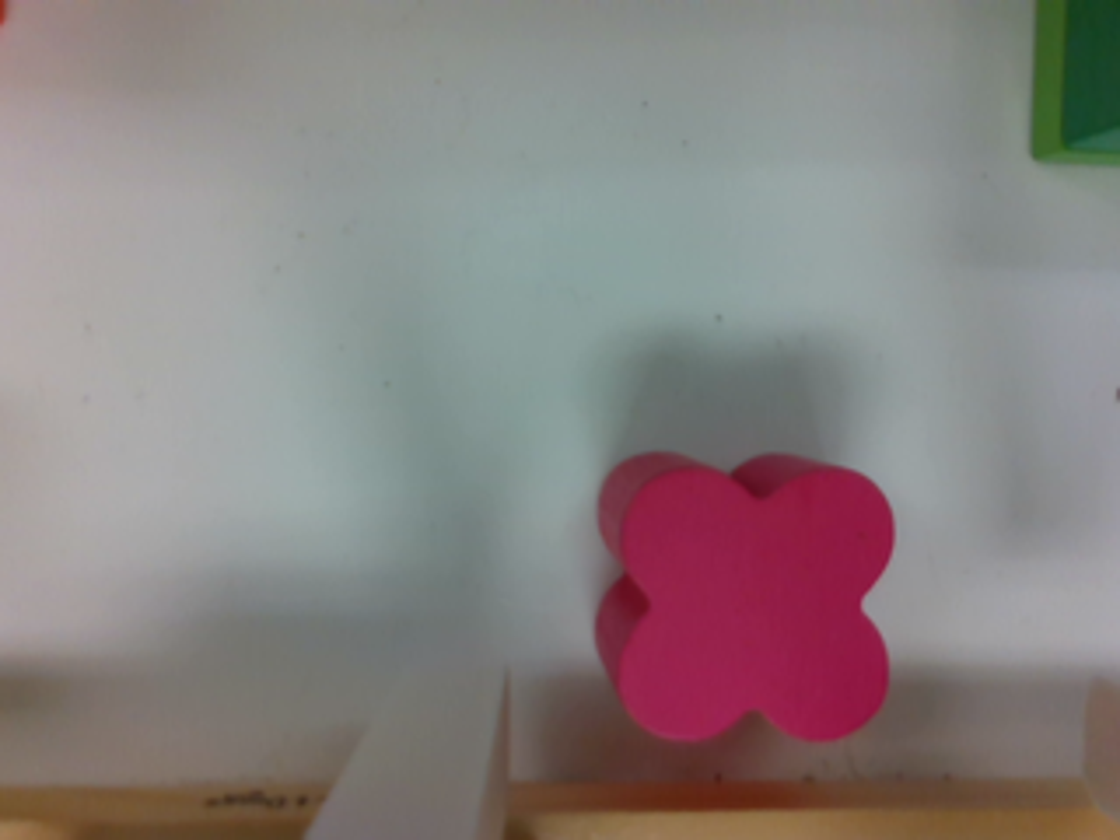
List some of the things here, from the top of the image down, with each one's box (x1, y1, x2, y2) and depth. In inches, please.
1. green box: [1032, 0, 1120, 164]; 6.6 in
2. pink flower-shaped block: [595, 452, 892, 742]; 6.0 in

